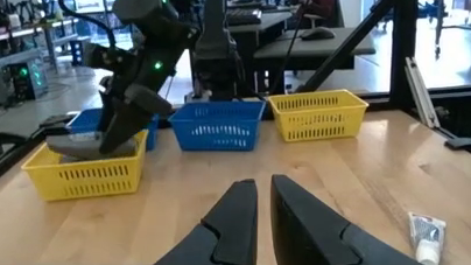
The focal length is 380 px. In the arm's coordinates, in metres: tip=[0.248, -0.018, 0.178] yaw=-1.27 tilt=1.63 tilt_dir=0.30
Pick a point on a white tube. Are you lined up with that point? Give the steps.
White tube: at (427, 227)
Going straight down, the gripper lands: below the image
Gap right in the image ≈ 0.178 m
Gap up in the image ≈ 0.234 m
Image right, in the arm's axes = (cos(yaw), sin(yaw)) = (cos(-1.27), sin(-1.27)) = (0.296, -0.955)
Image up, in the arm's axes = (-sin(yaw), cos(yaw)) = (0.955, 0.296)
Move = gap right × image right + gap up × image up = 0.178 × (0.296, -0.955) + 0.234 × (0.955, 0.296) = (0.276, -0.101) m
Goal = tip + move = (0.248, -0.018) + (0.276, -0.101) = (0.524, -0.119) m
Length of the move = √(0.276² + (-0.101)²) = 0.294 m
Lined up (within 0.02 m)? 0.294 ≥ 0.02, so no
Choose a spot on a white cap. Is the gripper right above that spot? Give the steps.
White cap: at (427, 251)
Going straight down, the gripper lands: below the image
Gap right in the image ≈ 0.157 m
Gap up in the image ≈ 0.191 m
Image right, in the arm's axes = (cos(yaw), sin(yaw)) = (cos(-1.27), sin(-1.27)) = (0.296, -0.955)
Image up, in the arm's axes = (-sin(yaw), cos(yaw)) = (0.955, 0.296)
Move = gap right × image right + gap up × image up = 0.157 × (0.296, -0.955) + 0.191 × (0.955, 0.296) = (0.229, -0.093) m
Goal = tip + move = (0.248, -0.018) + (0.229, -0.093) = (0.477, -0.111) m
Length of the move = √(0.229² + (-0.093)²) = 0.247 m
Lined up (within 0.02 m)? 0.247 ≥ 0.02, so no
